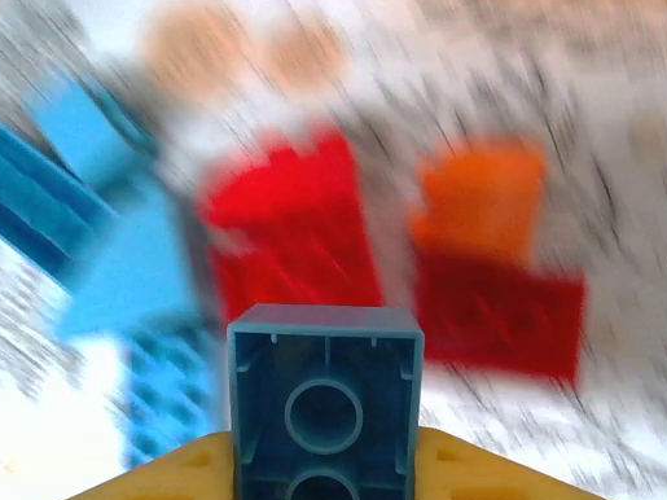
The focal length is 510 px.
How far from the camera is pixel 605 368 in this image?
0.164 metres

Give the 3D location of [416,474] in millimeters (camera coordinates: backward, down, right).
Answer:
(-73, 33, 12)

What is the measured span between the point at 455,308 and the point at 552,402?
0.163 feet

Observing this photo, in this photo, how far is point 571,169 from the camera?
17.1 centimetres

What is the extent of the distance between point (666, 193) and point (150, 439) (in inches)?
7.26

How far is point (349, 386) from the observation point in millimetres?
76

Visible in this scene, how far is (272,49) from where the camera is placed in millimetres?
186

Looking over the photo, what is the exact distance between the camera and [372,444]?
81mm

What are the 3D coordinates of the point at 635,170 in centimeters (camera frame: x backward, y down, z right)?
(-16.9, -2.6, 9.9)

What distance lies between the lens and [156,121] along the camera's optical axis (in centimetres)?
18.8

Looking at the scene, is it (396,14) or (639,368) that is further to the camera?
(396,14)

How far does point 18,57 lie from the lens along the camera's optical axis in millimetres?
197

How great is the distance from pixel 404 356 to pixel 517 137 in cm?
12.1

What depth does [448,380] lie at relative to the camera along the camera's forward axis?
168mm

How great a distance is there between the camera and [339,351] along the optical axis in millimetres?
82

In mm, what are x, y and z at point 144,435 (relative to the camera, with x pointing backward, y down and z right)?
(-157, 59, -60)

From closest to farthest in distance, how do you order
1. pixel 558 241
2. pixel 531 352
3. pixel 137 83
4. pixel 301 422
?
pixel 301 422
pixel 531 352
pixel 558 241
pixel 137 83

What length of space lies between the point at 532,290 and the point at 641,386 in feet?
0.176

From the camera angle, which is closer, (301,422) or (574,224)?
(301,422)

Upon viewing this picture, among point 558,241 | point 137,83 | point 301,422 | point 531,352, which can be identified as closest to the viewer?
point 301,422

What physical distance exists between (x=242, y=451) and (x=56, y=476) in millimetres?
142

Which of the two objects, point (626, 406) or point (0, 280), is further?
point (0, 280)
